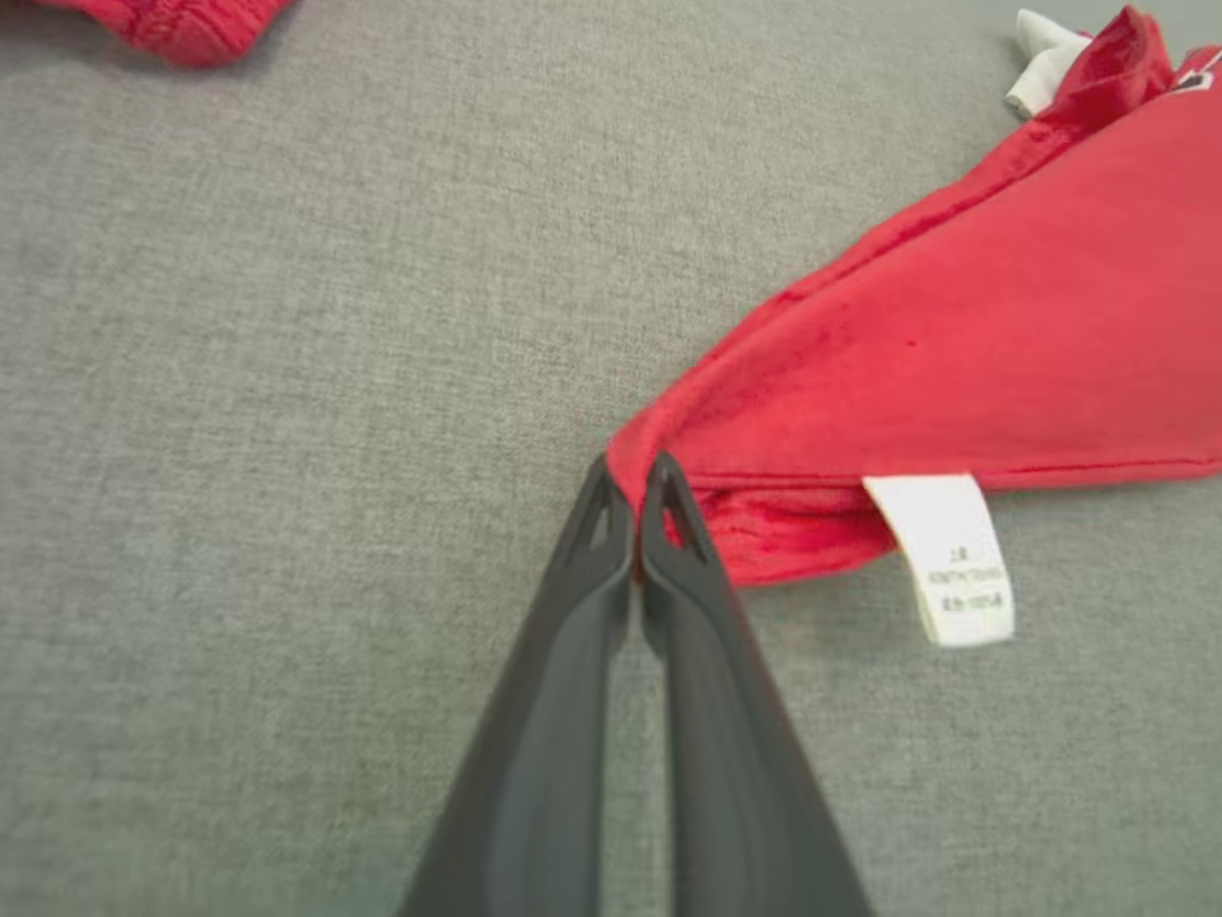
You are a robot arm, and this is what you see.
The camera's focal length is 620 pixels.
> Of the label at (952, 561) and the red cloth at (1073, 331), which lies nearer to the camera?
label
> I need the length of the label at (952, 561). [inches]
1.3
